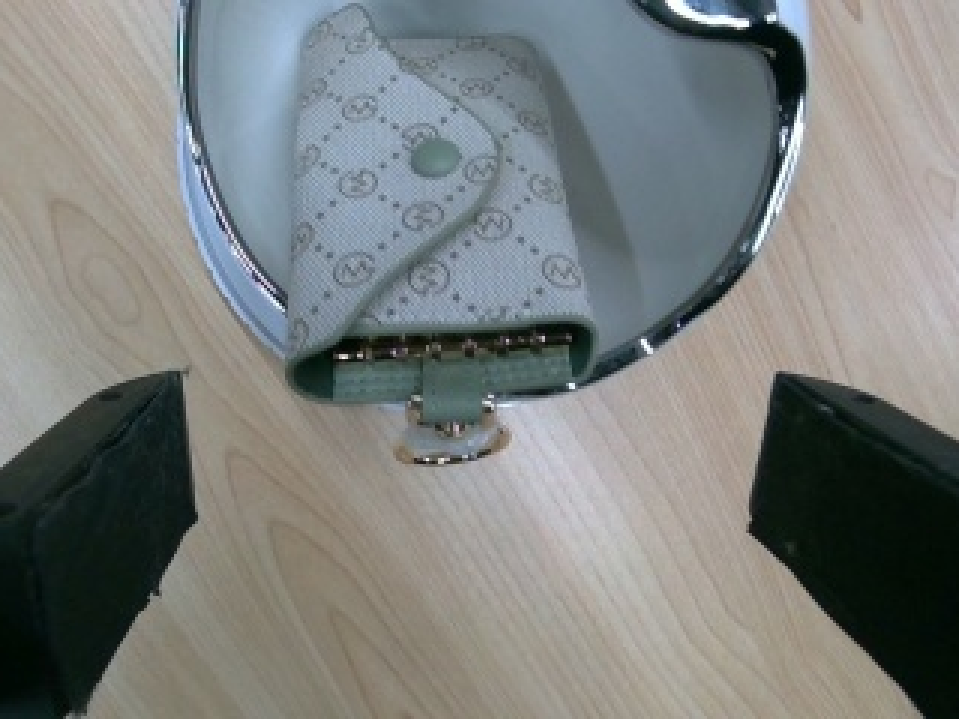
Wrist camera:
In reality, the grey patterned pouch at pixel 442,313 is 5.9cm wide.
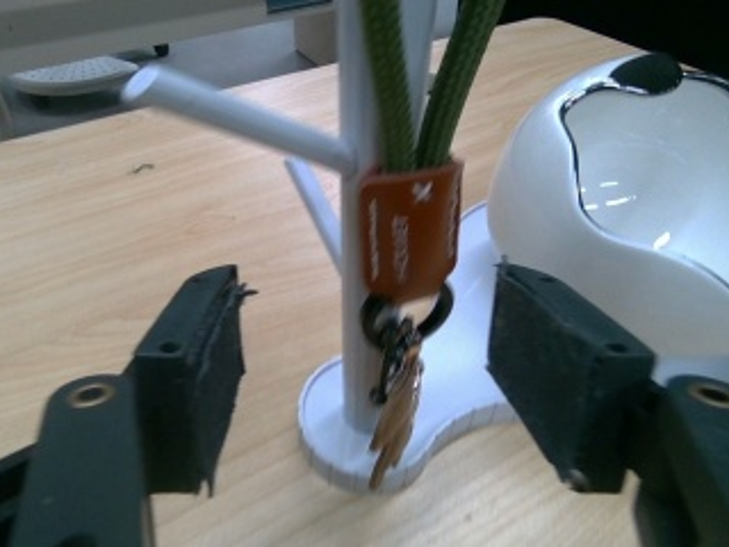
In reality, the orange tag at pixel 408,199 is 2.3cm wide.
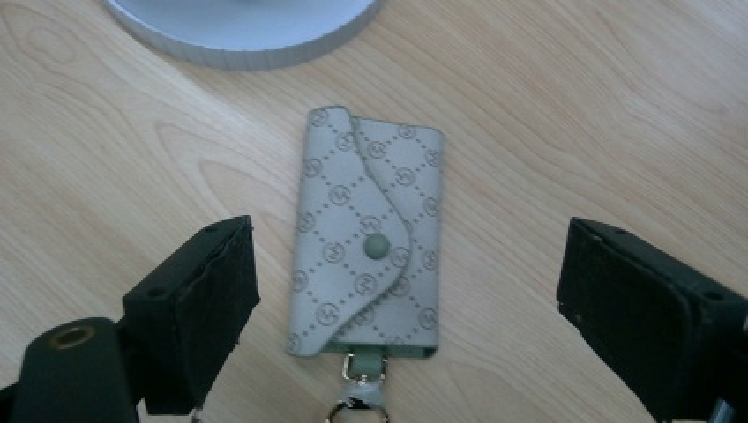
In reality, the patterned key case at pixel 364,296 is 6.1cm wide.
